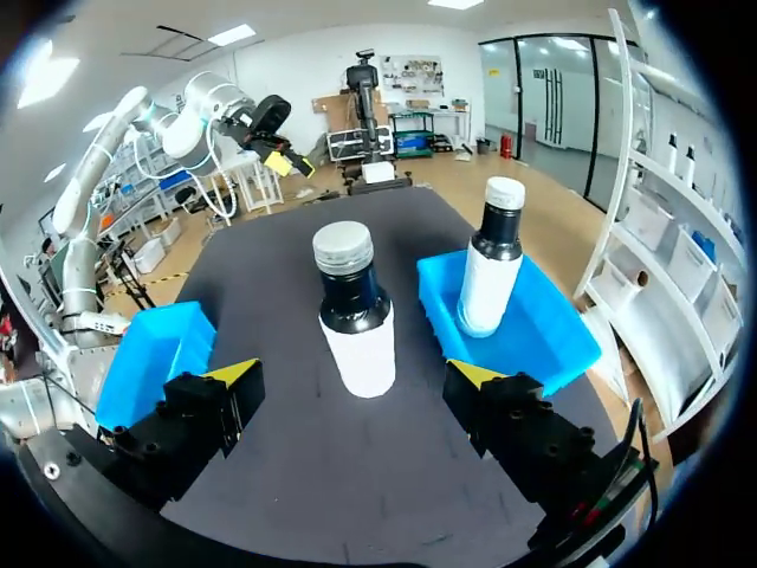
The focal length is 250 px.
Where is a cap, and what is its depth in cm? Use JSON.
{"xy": [343, 245], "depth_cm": 15.6}
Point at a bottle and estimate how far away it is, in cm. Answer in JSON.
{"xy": [495, 251], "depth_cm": 22.4}
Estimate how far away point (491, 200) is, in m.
0.21
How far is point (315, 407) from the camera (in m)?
0.26
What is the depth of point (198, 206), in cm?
211.7
